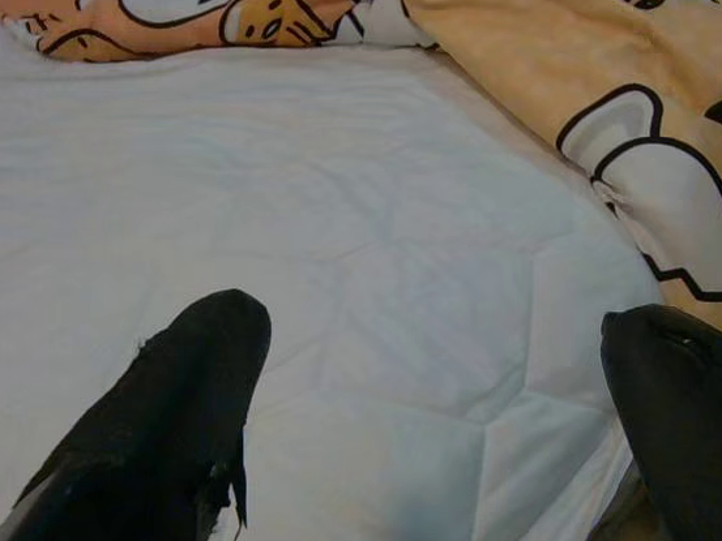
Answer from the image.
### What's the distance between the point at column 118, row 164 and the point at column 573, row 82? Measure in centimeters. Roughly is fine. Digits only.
36

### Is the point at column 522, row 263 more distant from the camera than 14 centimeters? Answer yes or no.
yes

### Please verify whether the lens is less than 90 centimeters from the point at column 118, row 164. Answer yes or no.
yes

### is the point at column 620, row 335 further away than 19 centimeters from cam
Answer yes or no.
no

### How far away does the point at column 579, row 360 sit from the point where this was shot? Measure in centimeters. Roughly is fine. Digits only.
31

